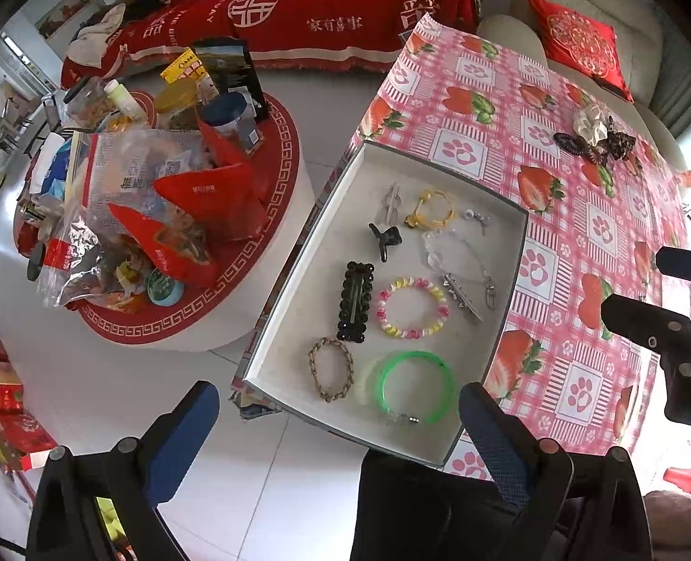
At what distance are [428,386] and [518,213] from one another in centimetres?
21.7

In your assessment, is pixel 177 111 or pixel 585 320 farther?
pixel 177 111

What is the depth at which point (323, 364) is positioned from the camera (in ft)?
0.893

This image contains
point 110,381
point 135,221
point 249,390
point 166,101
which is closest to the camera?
point 249,390

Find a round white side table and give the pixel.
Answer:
(281, 246)

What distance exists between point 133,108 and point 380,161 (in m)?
0.693

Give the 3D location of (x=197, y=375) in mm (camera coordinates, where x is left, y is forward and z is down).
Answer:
(479, 808, 300)

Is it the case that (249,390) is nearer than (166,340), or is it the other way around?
(249,390)

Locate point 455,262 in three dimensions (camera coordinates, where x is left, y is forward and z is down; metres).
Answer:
(-0.117, 0.292, -0.020)

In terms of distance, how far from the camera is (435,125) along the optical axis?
1.151 feet

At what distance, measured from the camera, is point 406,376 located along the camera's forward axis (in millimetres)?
264

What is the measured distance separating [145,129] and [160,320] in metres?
0.432

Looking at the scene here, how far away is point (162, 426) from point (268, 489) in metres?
0.895

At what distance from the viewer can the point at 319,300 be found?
28.9 cm

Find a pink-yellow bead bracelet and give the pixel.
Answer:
(411, 306)

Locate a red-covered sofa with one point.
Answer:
(297, 21)

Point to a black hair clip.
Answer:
(356, 301)

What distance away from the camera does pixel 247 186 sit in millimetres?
396

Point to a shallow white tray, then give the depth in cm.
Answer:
[304,301], 29.0 cm

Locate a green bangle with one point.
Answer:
(415, 386)

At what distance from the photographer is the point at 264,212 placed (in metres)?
0.498

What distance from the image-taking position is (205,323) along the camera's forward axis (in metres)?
0.534

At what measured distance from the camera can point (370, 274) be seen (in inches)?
11.24
